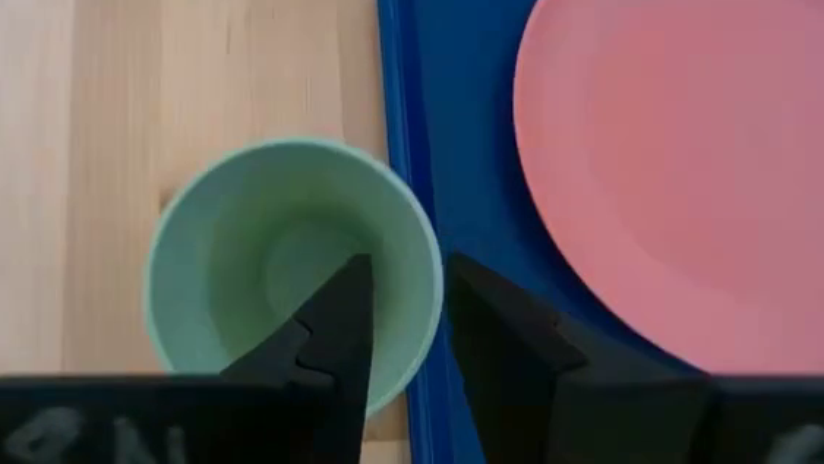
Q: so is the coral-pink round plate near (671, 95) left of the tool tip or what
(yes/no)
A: no
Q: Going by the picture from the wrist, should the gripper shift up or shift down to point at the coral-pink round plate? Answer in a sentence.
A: For pointing at the coral-pink round plate, the required shift in the wrist image is up.
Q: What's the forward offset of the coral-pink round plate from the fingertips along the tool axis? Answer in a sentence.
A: To be level with the coral-pink round plate, the gripper must still advance 151 mm.
